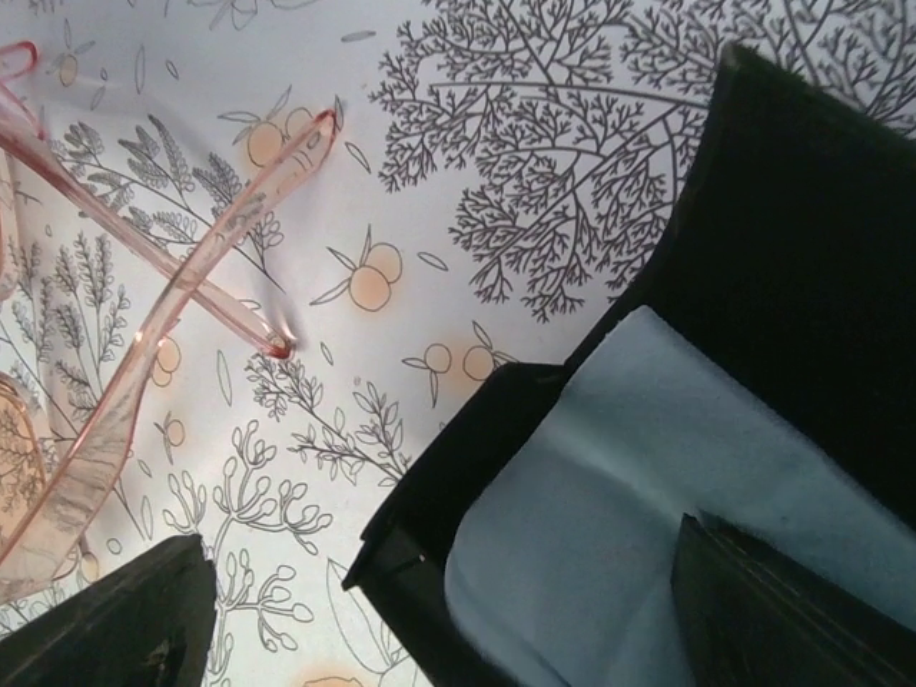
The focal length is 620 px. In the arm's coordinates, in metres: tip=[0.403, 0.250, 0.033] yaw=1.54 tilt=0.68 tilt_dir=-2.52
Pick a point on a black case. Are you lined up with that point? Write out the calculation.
Black case: pixel (843, 272)
Spot straight below the gripper: (455, 567)
Error right in the picture ≈ 0.052 m
Error up in the picture ≈ 0.039 m
Picture right, in the arm's axes = (cos(yaw), sin(yaw)) = (cos(1.54), sin(1.54)) = (0.031, 1.000)
Picture up, in the arm's axes = (-sin(yaw), cos(yaw)) = (-1.000, 0.031)
Move = error right × picture right + error up × picture up = 0.052 × (0.031, 1.000) + 0.039 × (-1.000, 0.031) = (-0.037, 0.053) m
Target = tip + move = (0.403, 0.250) + (-0.037, 0.053) = (0.366, 0.303) m
Length of the move = √((-0.037)² + 0.053²) = 0.065 m
Lined up (within 0.02 m)? 0.065 ≥ 0.02, so no
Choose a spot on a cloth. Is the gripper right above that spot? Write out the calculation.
Cloth: pixel (657, 444)
Spot straight below the gripper: (455, 567)
Error right in the picture ≈ 0.030 m
Error up in the picture ≈ 0.020 m
Picture right, in the arm's axes = (cos(yaw), sin(yaw)) = (cos(1.54), sin(1.54)) = (0.031, 1.000)
Picture up, in the arm's axes = (-sin(yaw), cos(yaw)) = (-1.000, 0.031)
Move = error right × picture right + error up × picture up = 0.030 × (0.031, 1.000) + 0.020 × (-1.000, 0.031) = (-0.019, 0.031) m
Target = tip + move = (0.403, 0.250) + (-0.019, 0.031) = (0.384, 0.281) m
Length of the move = √((-0.019)² + 0.031²) = 0.036 m
Lined up (within 0.02 m)? 0.036 ≥ 0.02, so no
